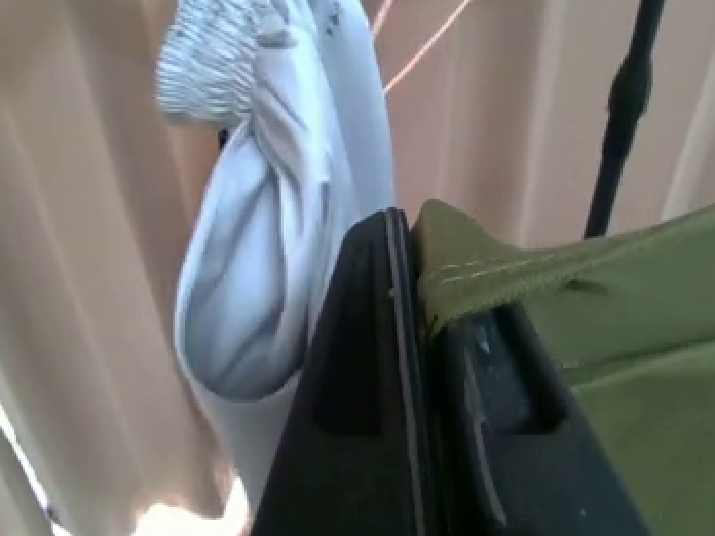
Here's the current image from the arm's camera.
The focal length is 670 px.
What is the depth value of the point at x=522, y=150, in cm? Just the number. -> 94.6
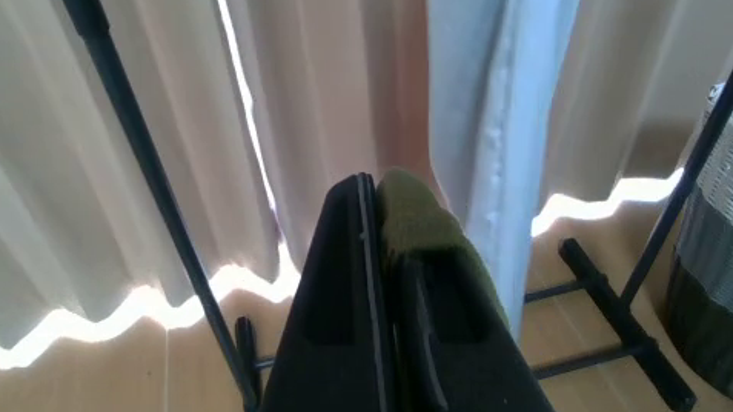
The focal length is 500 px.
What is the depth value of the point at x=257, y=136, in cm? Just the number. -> 85.5
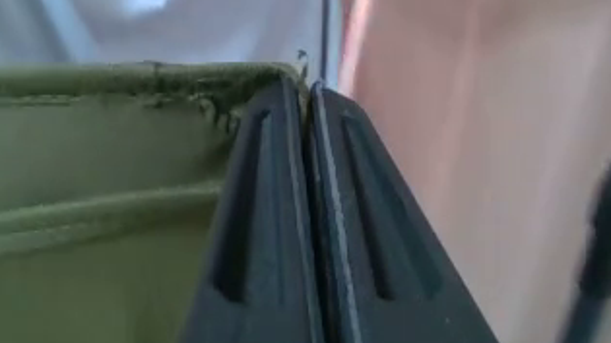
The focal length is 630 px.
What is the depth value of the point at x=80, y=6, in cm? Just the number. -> 37.5
